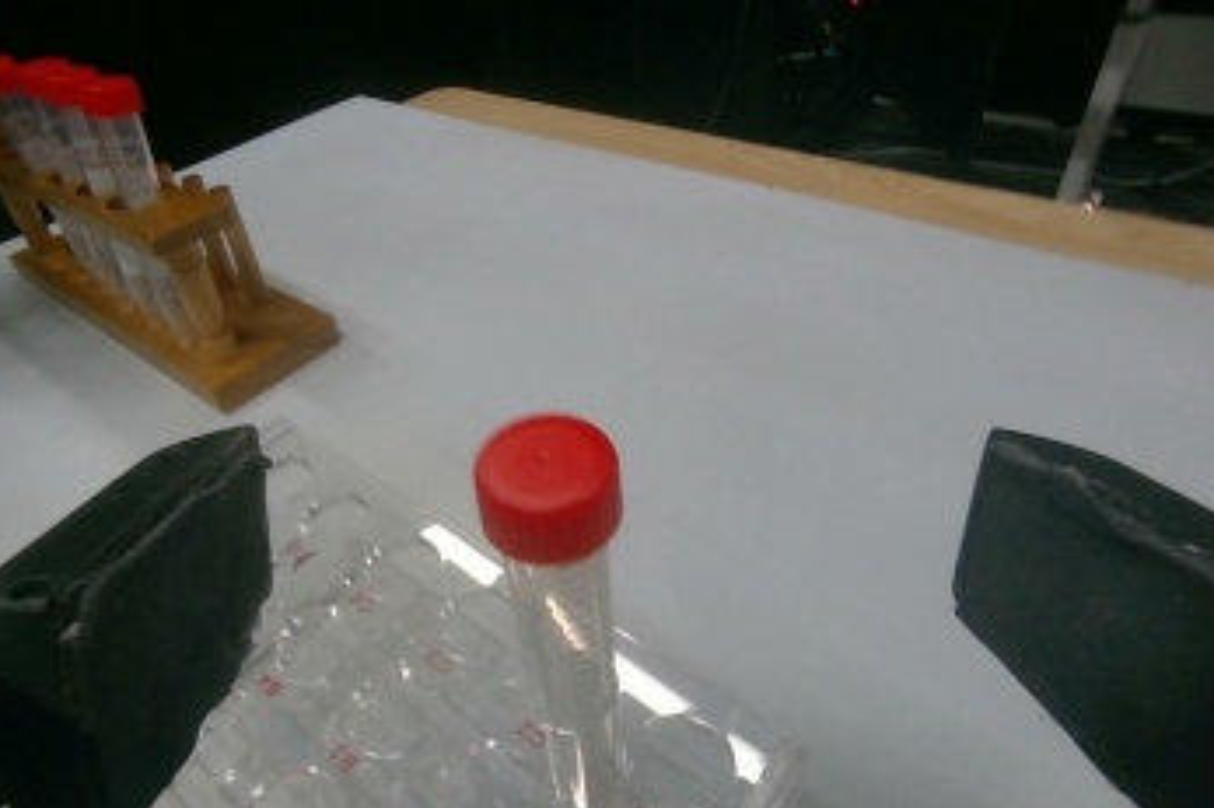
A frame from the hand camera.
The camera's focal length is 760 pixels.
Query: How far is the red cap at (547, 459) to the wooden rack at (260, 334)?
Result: 0.284 meters
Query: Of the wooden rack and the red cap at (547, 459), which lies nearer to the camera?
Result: The red cap
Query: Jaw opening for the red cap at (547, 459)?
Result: 0.019 meters
